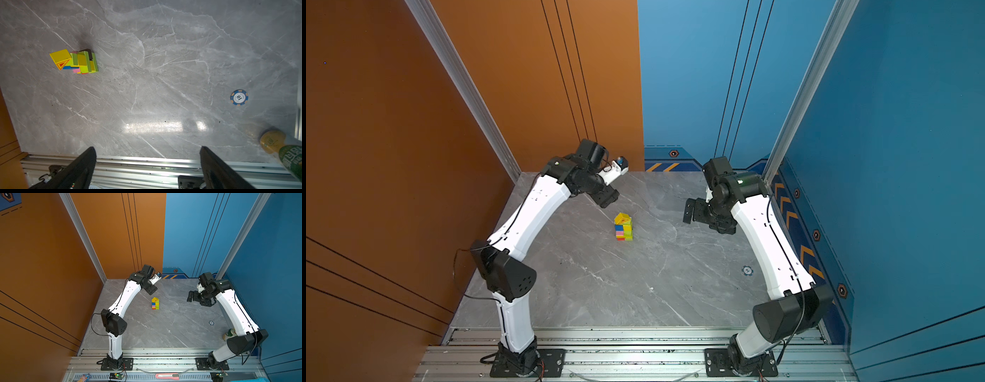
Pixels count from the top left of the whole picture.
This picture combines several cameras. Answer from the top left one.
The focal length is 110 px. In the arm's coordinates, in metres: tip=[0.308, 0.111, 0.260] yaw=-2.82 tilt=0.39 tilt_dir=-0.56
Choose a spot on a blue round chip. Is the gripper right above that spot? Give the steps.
Blue round chip: at (239, 97)
Going straight down, the gripper lands at: (166, 94)
Error right in the image ~ 0.194 m
Error up in the image ~ 0.002 m
Image right, in the arm's axes = (cos(yaw), sin(yaw)) = (cos(-2.82), sin(-2.82)) = (-0.949, -0.316)
Image up, in the arm's axes = (-sin(yaw), cos(yaw)) = (0.316, -0.949)
Move = error right * image right + error up * image up = 0.194 * (-0.949, -0.316) + 0.002 * (0.316, -0.949) = (-0.183, -0.063) m
New position = tip + move = (0.308, 0.111) + (-0.183, -0.063) = (0.125, 0.048) m
Length of the move = sqrt((-0.183)**2 + (-0.063)**2) = 0.194 m
Lined up (within 0.02 m)? 0.194 >= 0.02, so no
